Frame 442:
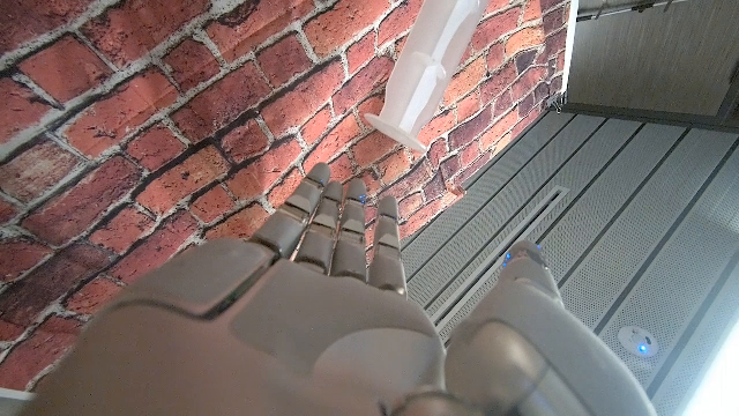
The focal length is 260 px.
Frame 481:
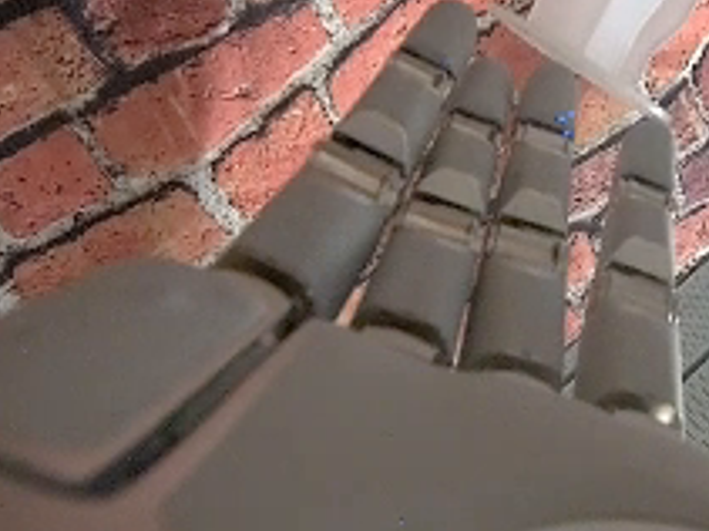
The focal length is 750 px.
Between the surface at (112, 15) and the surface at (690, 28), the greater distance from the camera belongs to the surface at (690, 28).
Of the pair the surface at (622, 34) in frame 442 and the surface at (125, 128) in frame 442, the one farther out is the surface at (622, 34) in frame 442.
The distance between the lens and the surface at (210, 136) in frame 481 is 23.4 inches.
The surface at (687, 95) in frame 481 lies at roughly 26.7 inches from the camera.
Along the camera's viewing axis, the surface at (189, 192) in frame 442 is 21.6 inches out.
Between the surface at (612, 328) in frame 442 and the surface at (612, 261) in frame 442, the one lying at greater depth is the surface at (612, 261) in frame 442.
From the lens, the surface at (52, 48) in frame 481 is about 22.8 inches away.
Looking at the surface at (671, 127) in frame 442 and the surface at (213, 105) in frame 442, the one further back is the surface at (671, 127) in frame 442.
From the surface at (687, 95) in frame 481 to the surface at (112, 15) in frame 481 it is 19.4 inches.
